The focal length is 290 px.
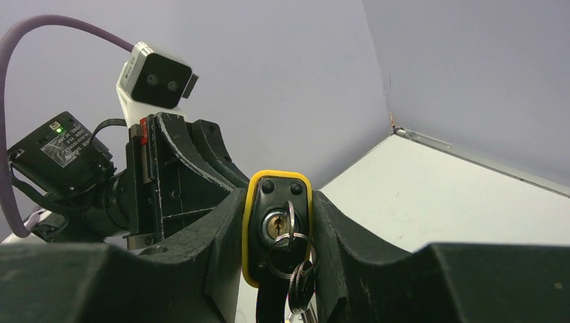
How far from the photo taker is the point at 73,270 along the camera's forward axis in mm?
32

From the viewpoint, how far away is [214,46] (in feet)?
2.120

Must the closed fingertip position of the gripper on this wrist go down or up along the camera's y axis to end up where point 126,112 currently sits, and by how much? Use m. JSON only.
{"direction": "up", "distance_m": 0.055}

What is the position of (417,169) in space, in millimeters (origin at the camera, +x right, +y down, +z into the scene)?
(364, 24, 786)

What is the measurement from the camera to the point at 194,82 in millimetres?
248

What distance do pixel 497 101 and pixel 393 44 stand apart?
11.59 inches

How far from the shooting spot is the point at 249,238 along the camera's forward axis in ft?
0.402

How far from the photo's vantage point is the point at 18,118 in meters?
0.532

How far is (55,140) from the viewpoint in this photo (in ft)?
0.744

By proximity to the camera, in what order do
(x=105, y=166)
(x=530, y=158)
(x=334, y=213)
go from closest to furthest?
(x=334, y=213)
(x=105, y=166)
(x=530, y=158)

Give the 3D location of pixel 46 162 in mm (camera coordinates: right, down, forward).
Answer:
(-183, 1, 222)

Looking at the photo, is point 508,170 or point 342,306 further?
point 508,170

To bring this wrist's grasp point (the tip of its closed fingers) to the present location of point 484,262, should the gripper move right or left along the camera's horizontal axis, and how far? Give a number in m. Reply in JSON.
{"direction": "right", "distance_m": 0.026}

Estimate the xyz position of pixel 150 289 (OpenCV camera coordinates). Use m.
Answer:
(-0.021, 0.021, 0.047)

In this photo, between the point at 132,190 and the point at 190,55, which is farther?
the point at 190,55

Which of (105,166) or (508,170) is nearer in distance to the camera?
(105,166)

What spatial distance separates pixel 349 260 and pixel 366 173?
82.1 centimetres

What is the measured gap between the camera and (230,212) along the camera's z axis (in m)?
0.109

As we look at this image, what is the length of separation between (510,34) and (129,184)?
666mm

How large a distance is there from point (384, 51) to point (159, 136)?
2.574 ft

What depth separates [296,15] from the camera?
0.709 m

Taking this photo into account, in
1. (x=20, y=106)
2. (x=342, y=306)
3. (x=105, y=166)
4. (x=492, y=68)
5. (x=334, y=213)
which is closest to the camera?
(x=342, y=306)

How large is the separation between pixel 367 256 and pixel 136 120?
205 mm

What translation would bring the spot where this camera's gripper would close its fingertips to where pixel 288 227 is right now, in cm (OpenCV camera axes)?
(0.5, 0.9, -2.9)

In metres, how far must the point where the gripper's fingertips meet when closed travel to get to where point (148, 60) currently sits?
0.144

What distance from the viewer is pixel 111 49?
0.560m

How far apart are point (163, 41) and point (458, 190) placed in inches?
29.01
